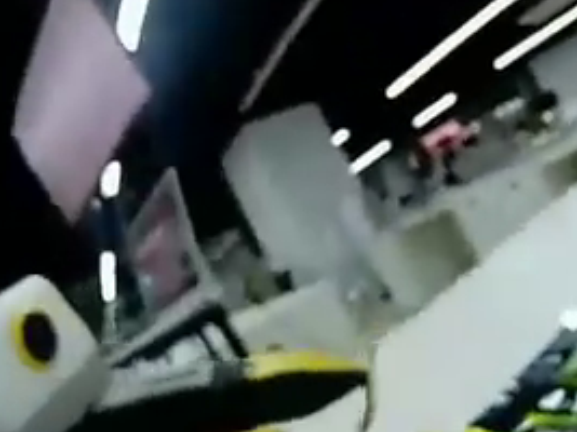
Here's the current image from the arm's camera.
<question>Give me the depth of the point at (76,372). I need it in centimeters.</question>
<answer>Approximately 17.6 cm.</answer>
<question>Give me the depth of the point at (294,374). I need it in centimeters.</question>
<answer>Approximately 18.6 cm.</answer>
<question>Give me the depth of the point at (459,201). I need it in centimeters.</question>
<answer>Approximately 296.2 cm.</answer>
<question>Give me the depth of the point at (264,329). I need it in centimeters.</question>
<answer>Approximately 199.3 cm.</answer>
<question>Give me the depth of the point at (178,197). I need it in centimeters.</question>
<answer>Approximately 84.2 cm.</answer>
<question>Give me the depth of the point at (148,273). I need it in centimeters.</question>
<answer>Approximately 102.7 cm.</answer>
